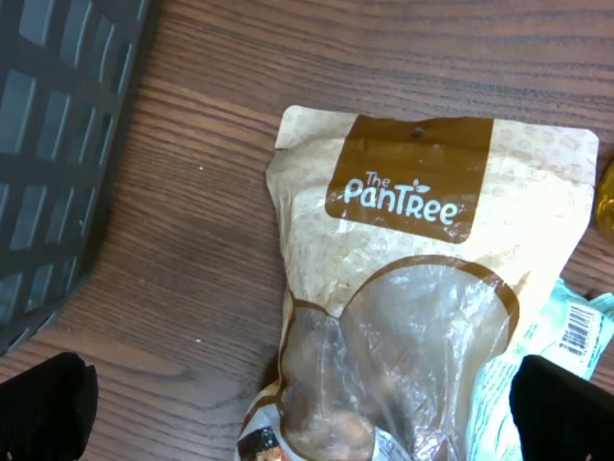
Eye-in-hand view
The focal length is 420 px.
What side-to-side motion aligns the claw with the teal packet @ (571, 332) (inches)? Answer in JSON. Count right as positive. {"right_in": 5.8}
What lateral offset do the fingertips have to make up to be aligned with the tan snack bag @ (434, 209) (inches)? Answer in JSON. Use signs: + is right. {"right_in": 2.7}
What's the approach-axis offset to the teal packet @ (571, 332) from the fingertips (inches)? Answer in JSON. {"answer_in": 4.0}
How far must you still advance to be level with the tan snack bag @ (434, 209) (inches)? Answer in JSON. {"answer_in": 4.3}
